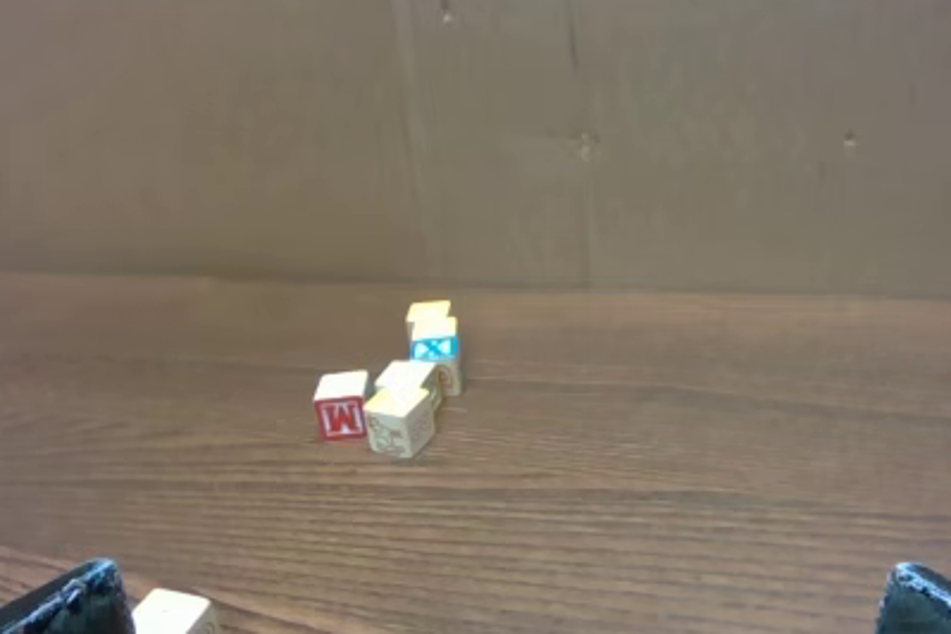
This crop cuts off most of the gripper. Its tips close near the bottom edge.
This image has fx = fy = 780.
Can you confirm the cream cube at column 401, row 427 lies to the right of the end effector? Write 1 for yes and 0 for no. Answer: 0
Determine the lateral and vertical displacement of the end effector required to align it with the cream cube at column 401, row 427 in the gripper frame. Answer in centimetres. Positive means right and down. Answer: (-5.8, 16.9)
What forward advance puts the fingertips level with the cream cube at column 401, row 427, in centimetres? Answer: 30.6
